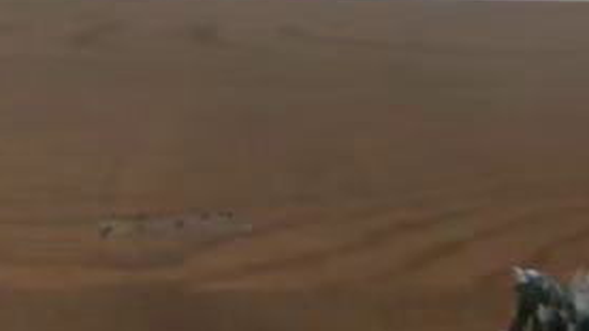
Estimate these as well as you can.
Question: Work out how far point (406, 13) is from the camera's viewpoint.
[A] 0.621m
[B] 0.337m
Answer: A

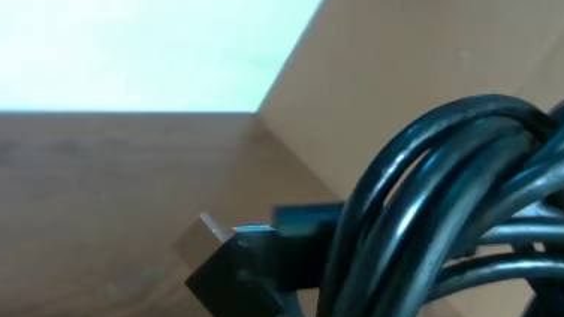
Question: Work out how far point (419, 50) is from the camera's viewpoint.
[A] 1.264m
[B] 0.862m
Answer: B

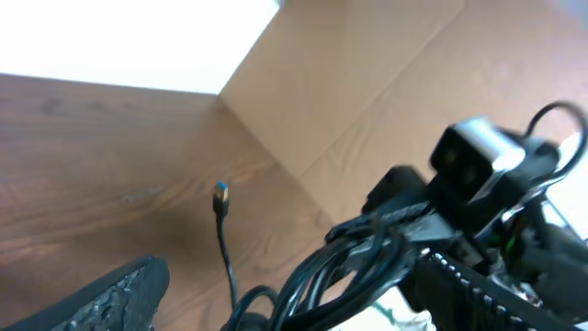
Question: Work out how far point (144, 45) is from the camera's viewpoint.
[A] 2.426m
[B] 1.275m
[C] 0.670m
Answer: C

